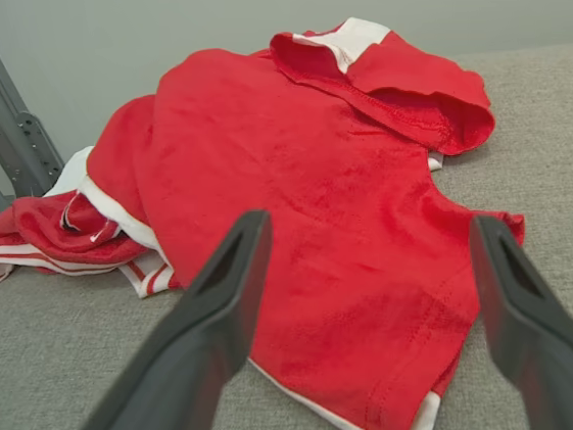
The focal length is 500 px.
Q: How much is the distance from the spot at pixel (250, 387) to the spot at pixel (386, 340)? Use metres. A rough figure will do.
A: 0.06 m.
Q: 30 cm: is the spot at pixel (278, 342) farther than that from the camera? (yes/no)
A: No.
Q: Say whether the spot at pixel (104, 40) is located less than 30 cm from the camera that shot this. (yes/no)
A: No.
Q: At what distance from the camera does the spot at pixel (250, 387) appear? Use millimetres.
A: 205 mm.
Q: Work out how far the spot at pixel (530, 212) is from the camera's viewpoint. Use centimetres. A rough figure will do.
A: 24 cm.
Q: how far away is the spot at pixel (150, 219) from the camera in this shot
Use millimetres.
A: 231 mm.
